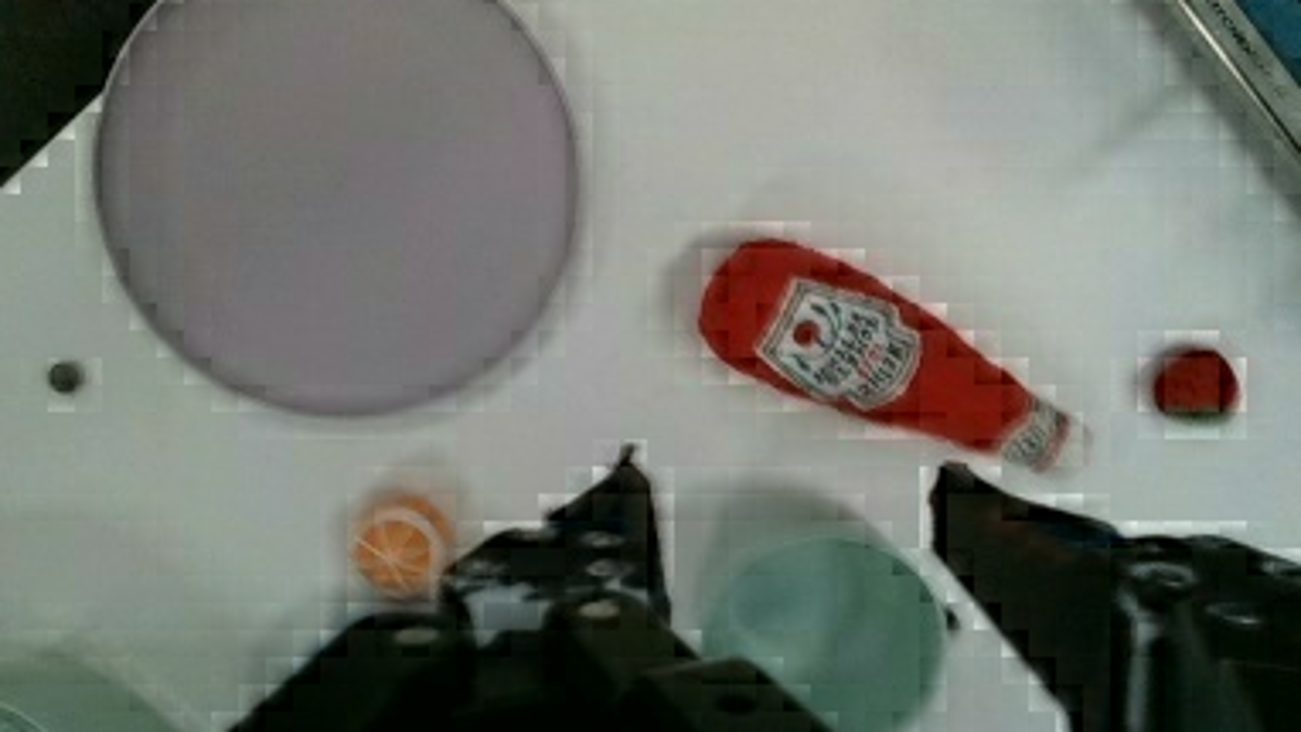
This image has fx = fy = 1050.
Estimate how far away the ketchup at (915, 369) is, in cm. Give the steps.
True size ~ 20.8 cm
Edges: (712, 283), (1072, 437)
Size in the image = sqrt((1072 - 712)**2 + (437 - 283)**2) = 392 px
Distance = focal length * true size / size in the image = 1050 * 20.8 / 392 = 55.7 cm
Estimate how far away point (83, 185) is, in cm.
56.6
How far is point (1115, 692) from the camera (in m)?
0.125
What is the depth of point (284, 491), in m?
0.574
